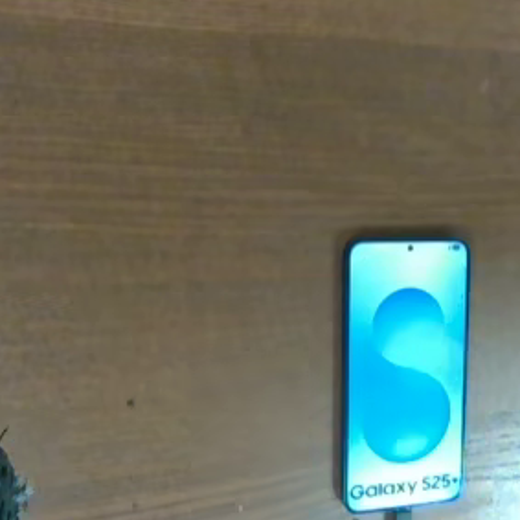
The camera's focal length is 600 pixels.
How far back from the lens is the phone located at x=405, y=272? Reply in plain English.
The z-distance from the camera to the phone located at x=405, y=272 is 34 cm.
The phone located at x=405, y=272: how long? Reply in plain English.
The physical length of the phone located at x=405, y=272 comes to roughly 16 cm.
